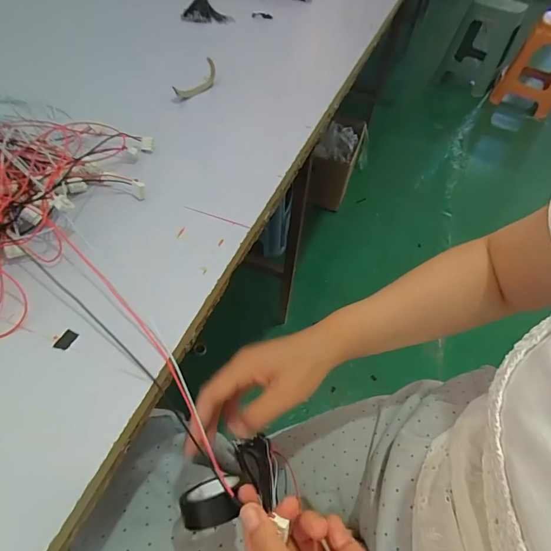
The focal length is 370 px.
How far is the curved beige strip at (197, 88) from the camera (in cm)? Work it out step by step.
Edges: (177, 97), (214, 65)
Actual span ≈ 7.9 cm
Span in pixels = √((214 - 177)² + (97 - 65)²) = 49 px
Distance from the camera = focal length · actual span / span in pixels = 370 · 7.9 / 49 = 59.7 cm
